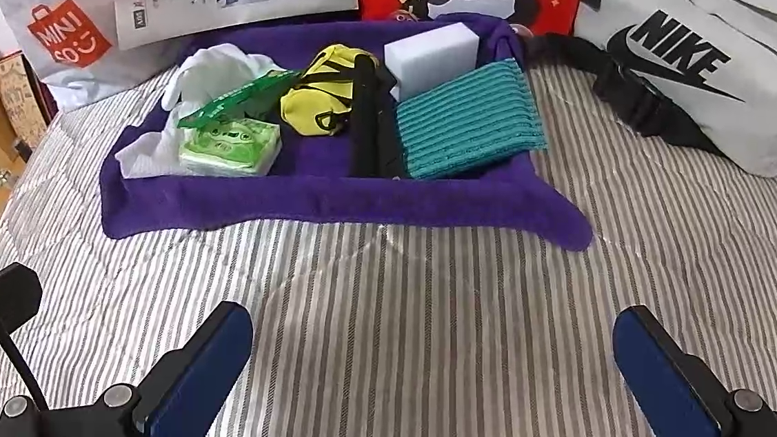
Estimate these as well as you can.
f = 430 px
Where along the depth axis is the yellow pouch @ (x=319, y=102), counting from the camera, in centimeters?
32.9
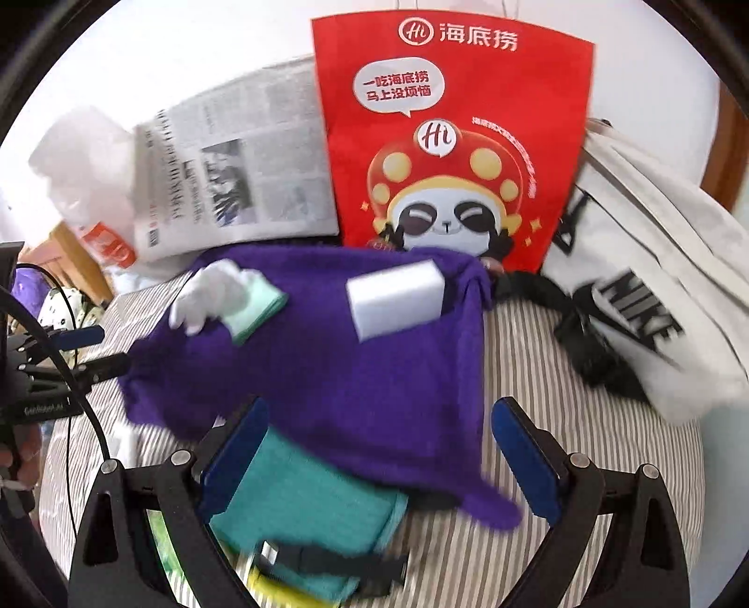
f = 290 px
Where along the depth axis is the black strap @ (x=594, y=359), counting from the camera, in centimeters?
20.8
